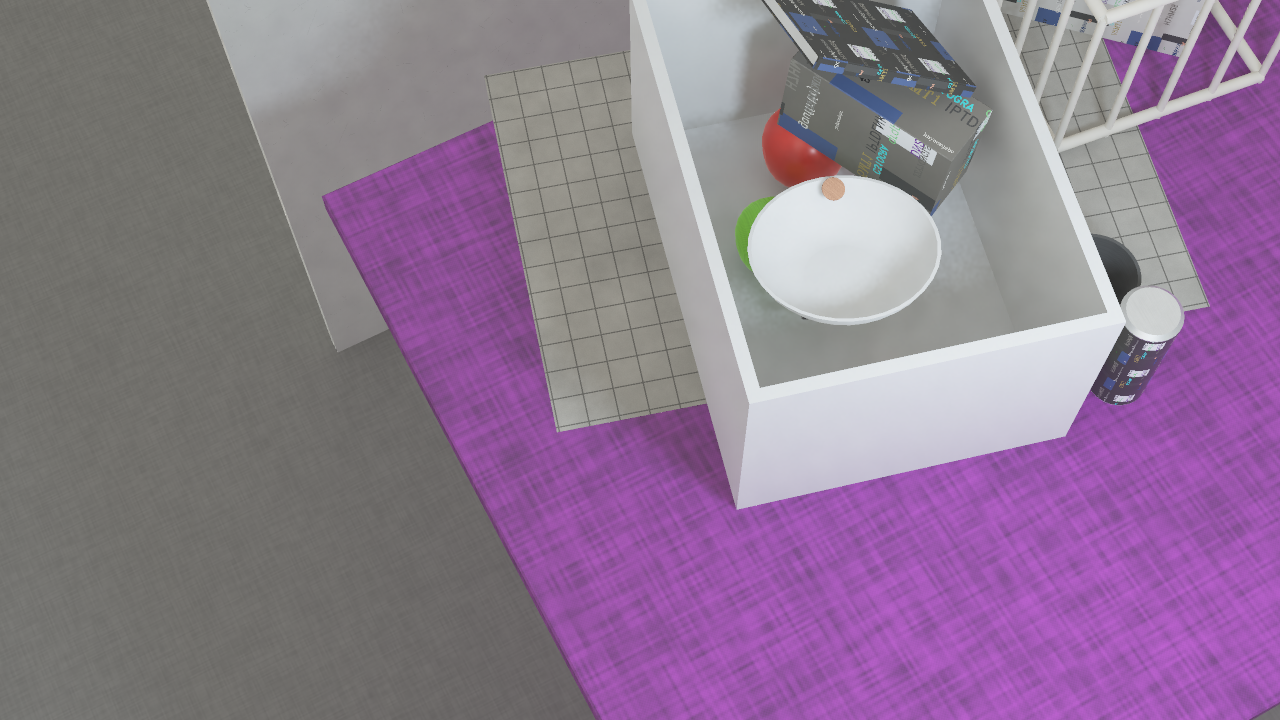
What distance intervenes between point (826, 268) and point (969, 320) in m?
0.186

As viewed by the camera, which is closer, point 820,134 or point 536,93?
point 820,134

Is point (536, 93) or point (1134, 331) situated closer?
point (1134, 331)

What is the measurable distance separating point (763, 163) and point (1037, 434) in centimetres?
37.0

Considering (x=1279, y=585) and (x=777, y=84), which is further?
(x=777, y=84)

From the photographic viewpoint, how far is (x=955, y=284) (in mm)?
1599

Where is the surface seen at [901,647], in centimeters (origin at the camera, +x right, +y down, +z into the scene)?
(21.9, 24.0, 145.2)

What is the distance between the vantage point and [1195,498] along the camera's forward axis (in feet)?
4.950

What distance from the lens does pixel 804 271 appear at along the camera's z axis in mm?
1470

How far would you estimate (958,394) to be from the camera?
1389 millimetres

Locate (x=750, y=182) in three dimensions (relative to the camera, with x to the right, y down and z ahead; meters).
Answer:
(0.105, -0.168, 1.649)

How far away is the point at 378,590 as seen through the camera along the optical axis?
228.9 cm

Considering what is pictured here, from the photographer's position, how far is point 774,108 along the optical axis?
5.506ft

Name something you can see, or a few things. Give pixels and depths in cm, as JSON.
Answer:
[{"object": "book", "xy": [870, 43], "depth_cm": 143.9}, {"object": "box", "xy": [885, 129], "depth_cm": 147.4}]

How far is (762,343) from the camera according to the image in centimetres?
157.4

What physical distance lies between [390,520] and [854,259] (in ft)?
3.430

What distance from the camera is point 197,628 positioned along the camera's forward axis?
2267mm

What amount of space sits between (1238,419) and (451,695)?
109.9 centimetres
